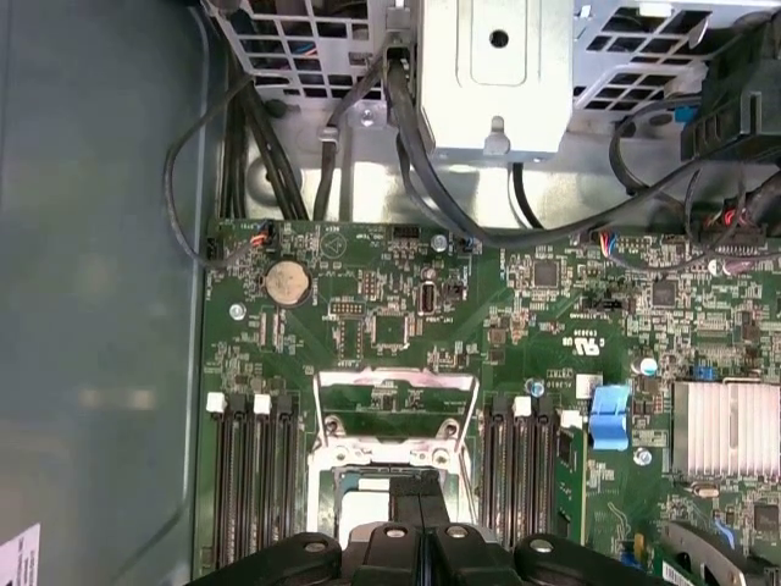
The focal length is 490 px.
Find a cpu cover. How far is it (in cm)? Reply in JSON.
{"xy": [397, 380], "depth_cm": 22.9}
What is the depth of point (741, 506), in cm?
23.0
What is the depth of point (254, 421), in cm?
22.1
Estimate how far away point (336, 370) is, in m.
0.229
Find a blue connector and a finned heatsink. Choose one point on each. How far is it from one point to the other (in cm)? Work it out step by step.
Blue connector: at (609, 414), depth ≈ 22.6 cm
Finned heatsink: at (726, 427), depth ≈ 22.2 cm
Difference across the image ≈ 5.3 cm
Depth difference = 22.6 − 22.2 = 0.4 cm
Total distance = √(difference across the image² + depth difference²) = √(5.3² + 0.4²) = 5.3 cm
